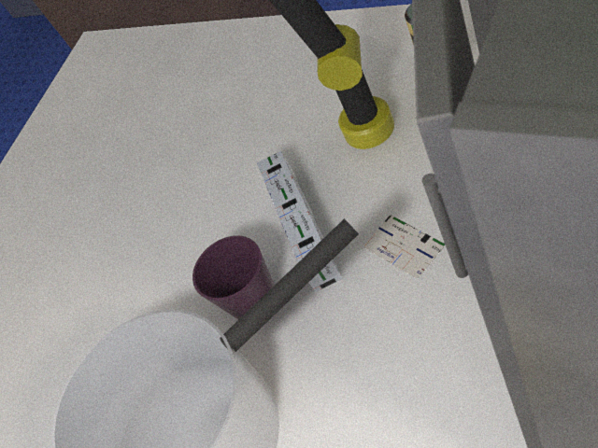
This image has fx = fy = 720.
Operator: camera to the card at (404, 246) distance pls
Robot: Approximately 83.8 centimeters.
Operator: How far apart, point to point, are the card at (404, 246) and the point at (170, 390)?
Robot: Approximately 31.8 centimeters.
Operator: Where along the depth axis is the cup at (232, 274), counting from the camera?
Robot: 87.1 centimeters from the camera.
